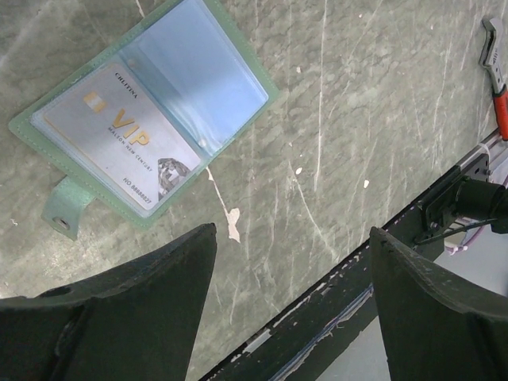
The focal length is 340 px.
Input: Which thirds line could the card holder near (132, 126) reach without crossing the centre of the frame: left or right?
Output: left
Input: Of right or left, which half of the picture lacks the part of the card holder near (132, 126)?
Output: right
